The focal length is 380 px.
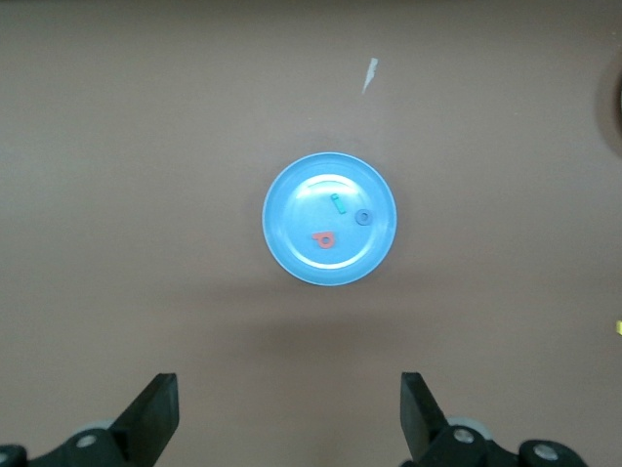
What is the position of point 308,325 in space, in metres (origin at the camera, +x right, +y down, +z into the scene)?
(-0.005, 0.146, 0.596)

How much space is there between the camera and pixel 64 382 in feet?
2.003

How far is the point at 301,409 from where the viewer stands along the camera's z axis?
606mm

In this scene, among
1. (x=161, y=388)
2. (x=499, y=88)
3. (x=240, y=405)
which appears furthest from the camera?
(x=240, y=405)

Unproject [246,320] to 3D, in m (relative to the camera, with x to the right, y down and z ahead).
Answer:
(-0.102, 0.138, 0.597)

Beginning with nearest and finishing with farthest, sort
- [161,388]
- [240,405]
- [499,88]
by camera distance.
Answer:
[161,388] < [499,88] < [240,405]

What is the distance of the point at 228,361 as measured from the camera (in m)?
0.602

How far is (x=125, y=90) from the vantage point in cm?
57.4

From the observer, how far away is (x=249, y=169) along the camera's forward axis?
57.9 cm

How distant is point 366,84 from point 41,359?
673mm

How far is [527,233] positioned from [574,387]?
262 mm

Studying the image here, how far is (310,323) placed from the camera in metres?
0.595

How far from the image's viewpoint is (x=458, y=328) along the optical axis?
591 millimetres

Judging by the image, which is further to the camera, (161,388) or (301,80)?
(301,80)

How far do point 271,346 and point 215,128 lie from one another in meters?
0.349

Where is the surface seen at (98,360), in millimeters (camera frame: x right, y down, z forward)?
(-344, 206, 607)

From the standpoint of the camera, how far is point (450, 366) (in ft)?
1.956

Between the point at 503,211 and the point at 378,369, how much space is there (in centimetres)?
31.5

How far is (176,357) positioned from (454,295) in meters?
0.452

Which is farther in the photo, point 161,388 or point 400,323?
point 400,323

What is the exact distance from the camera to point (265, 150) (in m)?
0.577

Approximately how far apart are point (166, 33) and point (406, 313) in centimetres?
56.0

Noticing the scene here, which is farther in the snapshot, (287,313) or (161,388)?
(287,313)
